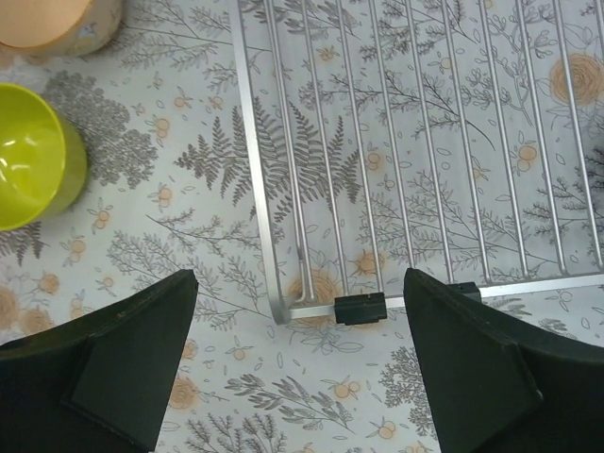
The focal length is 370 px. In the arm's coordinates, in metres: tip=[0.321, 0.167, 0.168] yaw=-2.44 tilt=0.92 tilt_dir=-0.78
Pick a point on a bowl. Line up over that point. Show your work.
Bowl: at (42, 151)
Where the gripper would land: (325, 262)
Gap right in the picture ~ -0.247 m
Gap up in the picture ~ 0.097 m
Picture right, in the arm's axes = (cos(yaw), sin(yaw)) = (cos(-2.44), sin(-2.44)) = (-0.764, -0.645)
Picture up, in the arm's axes = (-sin(yaw), cos(yaw)) = (0.645, -0.764)
Move = gap right * picture right + gap up * picture up = -0.247 * (-0.764, -0.645) + 0.097 * (0.645, -0.764) = (0.251, 0.085) m
New position = tip + move = (0.321, 0.167) + (0.251, 0.085) = (0.572, 0.252) m
Distance to move = sqrt(0.251**2 + 0.085**2) = 0.265 m
Already lined up (within 0.02 m)? 0.265 >= 0.02, so no
